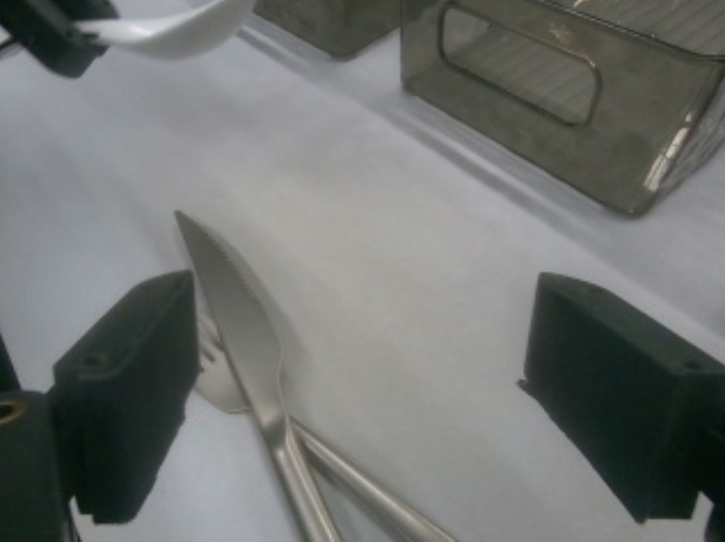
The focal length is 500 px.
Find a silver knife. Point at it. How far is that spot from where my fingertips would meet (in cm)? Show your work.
Where the fingertips would meet: pixel (356, 296), depth ≈ 11.2 cm
Silver knife: pixel (255, 355), depth ≈ 18.9 cm
Forward = object depth - fingertip depth = 18.9 - 11.2 = 7.7 cm
Right of the fingertips ≈ -3.2 cm
Down from the fingertips ≈ 2.7 cm
Straight-line distance = sqrt(forward^2 + right^2 + down^2) = sqrt(7.7^2 + (-3.2)^2 + 2.7^2) = 8.8 cm
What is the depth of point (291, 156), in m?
0.270
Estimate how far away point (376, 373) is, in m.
0.189
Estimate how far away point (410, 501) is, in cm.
16.2
